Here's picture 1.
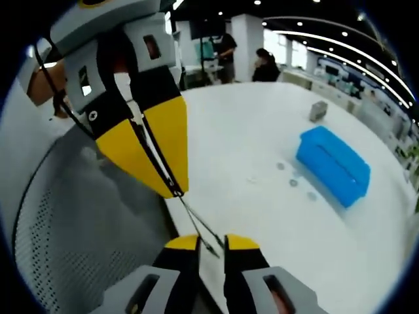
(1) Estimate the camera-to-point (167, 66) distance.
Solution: Around 6.1 cm.
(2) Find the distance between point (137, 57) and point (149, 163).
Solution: Around 6.2 cm.
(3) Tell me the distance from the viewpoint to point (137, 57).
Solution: Around 5.1 cm.
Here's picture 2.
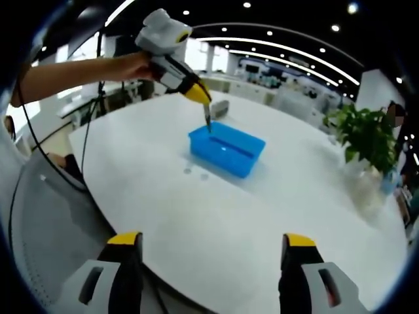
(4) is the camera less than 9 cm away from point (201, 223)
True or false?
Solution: False.
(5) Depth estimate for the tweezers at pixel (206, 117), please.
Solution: Around 26.6 cm.
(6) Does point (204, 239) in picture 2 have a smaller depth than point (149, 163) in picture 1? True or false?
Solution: False.
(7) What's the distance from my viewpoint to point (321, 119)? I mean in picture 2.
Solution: Around 176.2 cm.
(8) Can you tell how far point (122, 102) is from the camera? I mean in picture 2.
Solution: Around 147.4 cm.
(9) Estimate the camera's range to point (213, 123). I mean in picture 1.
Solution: Around 35.2 cm.
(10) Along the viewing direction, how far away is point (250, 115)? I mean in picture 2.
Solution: Around 66.4 cm.
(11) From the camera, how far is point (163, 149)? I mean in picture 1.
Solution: Around 6.1 cm.
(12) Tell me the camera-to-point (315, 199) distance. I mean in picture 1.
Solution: Around 17.7 cm.
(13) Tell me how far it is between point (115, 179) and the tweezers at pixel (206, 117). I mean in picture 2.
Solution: Around 23.9 cm.
